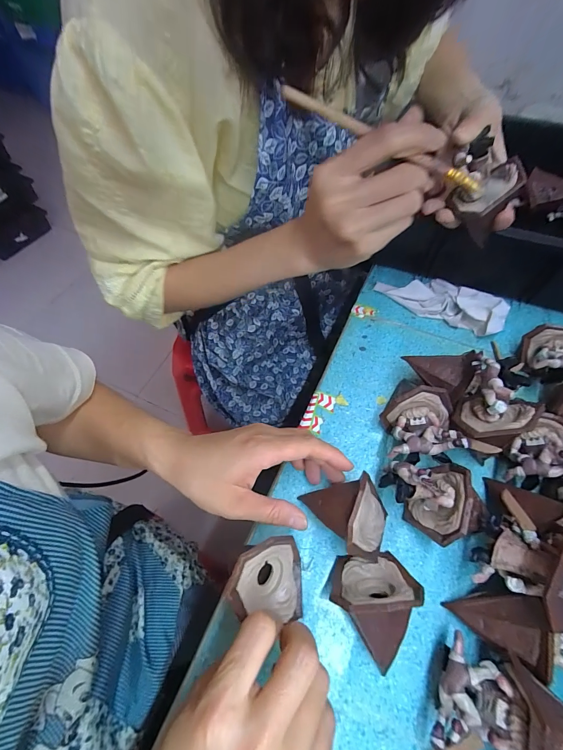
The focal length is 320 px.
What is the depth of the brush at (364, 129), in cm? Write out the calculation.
Opposite edges: (281, 85), (480, 190)
Actual size across the line of sight ≈ 14.6 cm
Apparent size = √((480 − 281)² + (190 − 85)²) = 225 px
Depth = focal length × actual size ÷ apparent size = 320 × 14.6 ÷ 225 = 20.8 cm
